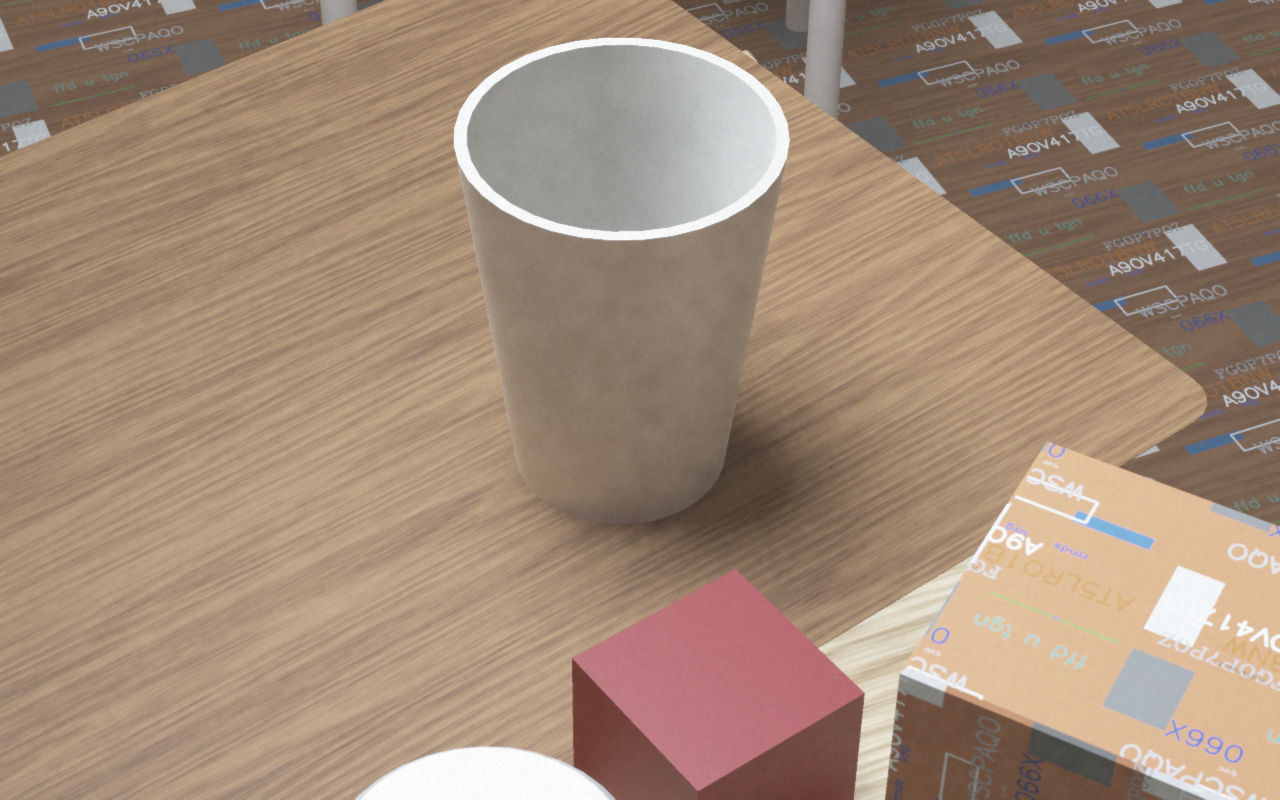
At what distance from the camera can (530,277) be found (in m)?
0.603

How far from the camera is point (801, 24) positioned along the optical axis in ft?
7.901

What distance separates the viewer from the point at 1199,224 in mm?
2205

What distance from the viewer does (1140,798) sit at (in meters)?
0.404

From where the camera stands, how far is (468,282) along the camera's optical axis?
73.7 centimetres

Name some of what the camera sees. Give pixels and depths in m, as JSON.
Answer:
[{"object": "cube", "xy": [716, 705], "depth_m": 0.560}]

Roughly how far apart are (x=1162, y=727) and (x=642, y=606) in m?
0.253

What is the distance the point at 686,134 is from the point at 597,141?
0.078 ft

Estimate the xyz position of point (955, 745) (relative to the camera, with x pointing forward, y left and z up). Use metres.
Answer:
(0.419, -0.052, -0.057)

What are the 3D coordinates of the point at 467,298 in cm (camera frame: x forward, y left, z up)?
(73.2, 5.0, 2.9)

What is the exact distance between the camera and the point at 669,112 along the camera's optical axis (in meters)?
0.651

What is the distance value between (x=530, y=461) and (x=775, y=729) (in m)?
0.136

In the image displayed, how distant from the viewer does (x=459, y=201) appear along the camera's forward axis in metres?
0.765

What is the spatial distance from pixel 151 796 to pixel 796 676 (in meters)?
0.157

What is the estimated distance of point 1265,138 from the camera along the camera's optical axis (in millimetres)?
2297

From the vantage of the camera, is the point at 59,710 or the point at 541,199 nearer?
the point at 59,710

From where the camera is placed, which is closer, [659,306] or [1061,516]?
[1061,516]
